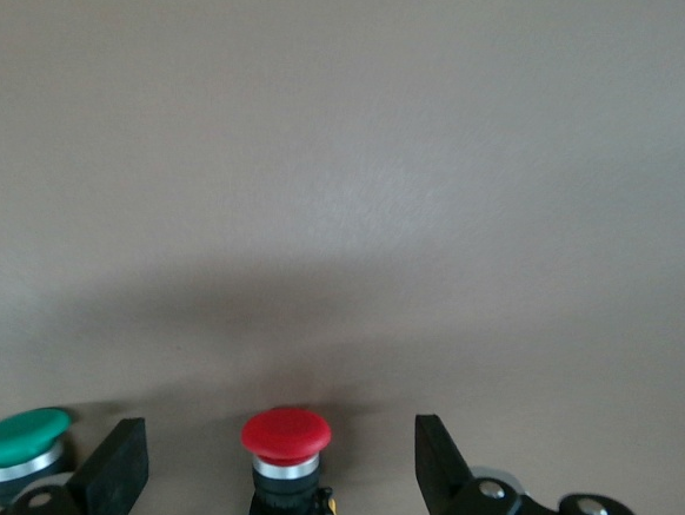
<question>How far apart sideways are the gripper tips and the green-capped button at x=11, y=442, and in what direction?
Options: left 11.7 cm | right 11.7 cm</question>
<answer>left 11.7 cm</answer>
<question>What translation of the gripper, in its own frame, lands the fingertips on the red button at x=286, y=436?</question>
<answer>right 0.1 cm, down 2.0 cm, forward 2.8 cm</answer>
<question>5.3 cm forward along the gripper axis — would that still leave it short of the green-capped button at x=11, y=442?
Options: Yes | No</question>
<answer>No</answer>
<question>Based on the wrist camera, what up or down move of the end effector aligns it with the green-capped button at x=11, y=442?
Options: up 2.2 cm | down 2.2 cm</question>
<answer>down 2.2 cm</answer>
